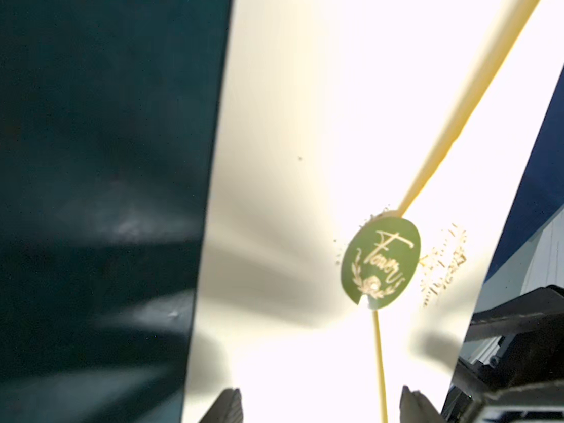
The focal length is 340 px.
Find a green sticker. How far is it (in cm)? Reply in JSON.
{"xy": [381, 255], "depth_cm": 11.2}
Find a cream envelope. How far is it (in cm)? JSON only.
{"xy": [402, 33], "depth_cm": 8.5}
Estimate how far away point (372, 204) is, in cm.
10.3
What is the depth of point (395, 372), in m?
0.137
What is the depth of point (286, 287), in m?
0.098
